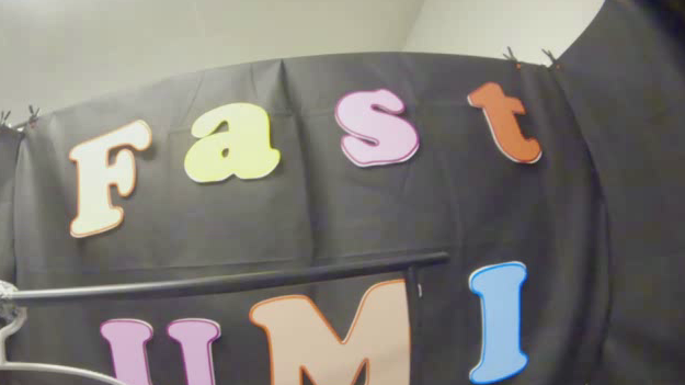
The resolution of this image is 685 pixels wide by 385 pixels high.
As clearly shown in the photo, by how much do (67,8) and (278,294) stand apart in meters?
1.872

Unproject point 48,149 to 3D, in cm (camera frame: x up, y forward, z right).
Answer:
(20.6, 80.9, -88.3)

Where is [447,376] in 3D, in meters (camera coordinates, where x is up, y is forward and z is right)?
(-0.423, 0.658, 0.272)

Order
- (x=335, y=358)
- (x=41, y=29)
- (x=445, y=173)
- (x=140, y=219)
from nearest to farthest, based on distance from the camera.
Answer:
1. (x=335, y=358)
2. (x=140, y=219)
3. (x=445, y=173)
4. (x=41, y=29)

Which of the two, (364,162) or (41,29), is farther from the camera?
(41,29)

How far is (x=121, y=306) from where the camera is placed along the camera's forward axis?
0.633 metres

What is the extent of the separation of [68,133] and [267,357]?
3.148ft

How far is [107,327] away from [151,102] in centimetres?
73.7

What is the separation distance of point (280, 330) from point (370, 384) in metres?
0.236

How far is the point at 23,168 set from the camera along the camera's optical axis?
772mm

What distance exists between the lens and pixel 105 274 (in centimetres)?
66.0

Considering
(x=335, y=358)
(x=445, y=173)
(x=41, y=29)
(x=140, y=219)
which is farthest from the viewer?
(x=41, y=29)

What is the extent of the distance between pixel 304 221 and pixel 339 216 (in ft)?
0.260

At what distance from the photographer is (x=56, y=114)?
0.876 m

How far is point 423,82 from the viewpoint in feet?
3.250

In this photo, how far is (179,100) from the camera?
90.8 centimetres

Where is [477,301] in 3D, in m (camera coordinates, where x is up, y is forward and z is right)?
(-0.249, 0.730, 0.327)

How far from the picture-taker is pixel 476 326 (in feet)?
2.325

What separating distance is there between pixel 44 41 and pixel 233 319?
1885mm

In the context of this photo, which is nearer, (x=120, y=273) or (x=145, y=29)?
(x=120, y=273)

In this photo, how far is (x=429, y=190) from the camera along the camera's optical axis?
0.829m

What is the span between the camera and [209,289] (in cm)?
31.7

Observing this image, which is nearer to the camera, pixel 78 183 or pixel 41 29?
pixel 78 183
